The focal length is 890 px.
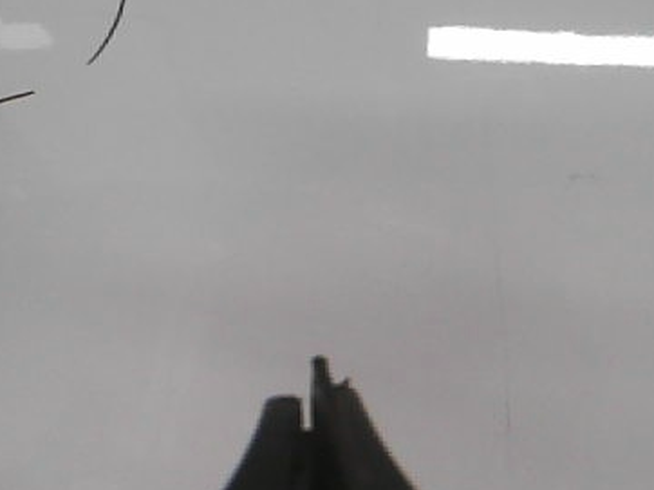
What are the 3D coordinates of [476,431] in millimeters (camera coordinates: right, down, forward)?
(56, 70, 343)

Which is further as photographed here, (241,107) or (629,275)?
(241,107)

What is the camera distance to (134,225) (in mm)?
368

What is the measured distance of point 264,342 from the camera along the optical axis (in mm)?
358

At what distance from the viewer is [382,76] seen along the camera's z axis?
34.5 centimetres

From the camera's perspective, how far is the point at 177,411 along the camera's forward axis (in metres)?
0.367

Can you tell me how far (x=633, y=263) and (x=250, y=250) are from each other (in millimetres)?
146

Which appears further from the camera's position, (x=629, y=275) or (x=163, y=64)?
(x=163, y=64)

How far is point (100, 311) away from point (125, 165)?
6.2cm

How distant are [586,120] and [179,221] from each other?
164 millimetres

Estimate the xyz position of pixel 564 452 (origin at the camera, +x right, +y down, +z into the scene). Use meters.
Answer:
(0.088, 0.077, 0.337)

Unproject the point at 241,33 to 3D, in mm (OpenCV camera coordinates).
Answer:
(-34, -85, 354)

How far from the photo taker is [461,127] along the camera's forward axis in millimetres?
340

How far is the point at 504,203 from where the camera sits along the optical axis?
13.34 inches

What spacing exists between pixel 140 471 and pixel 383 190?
15.4 cm

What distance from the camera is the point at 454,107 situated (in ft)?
1.116

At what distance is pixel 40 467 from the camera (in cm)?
38.2

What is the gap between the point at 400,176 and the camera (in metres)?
0.346

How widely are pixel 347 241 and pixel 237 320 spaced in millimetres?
56

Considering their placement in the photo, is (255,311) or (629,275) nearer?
(629,275)

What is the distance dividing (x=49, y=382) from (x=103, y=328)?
35mm
